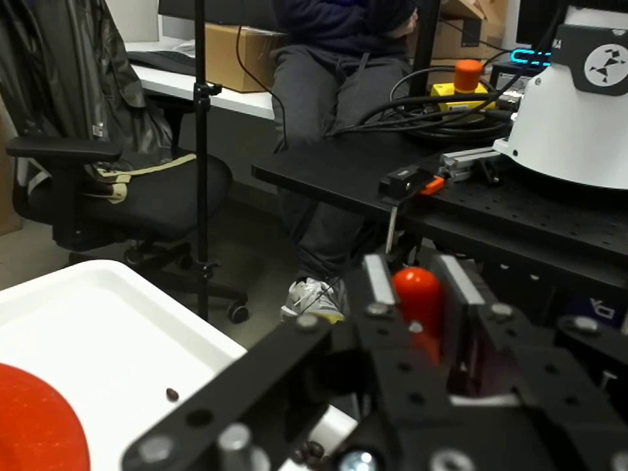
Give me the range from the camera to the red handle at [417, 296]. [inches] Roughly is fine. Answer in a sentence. In camera coordinates, the red handle at [417, 296] has a depth of 6 inches.
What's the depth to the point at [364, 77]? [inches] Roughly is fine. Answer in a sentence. The distance between the lens and the point at [364, 77] is 48 inches.
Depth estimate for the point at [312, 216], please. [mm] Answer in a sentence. The distance between the lens and the point at [312, 216] is 1205 millimeters.
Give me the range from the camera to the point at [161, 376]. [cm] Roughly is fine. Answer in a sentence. In this image, the depth of the point at [161, 376] is roughly 36 centimeters.
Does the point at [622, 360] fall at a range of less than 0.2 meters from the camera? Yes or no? yes
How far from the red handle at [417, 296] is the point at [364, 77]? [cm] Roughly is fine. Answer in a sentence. Measured in 3D, the distance from the point at [364, 77] to the red handle at [417, 296] is 114 centimeters.
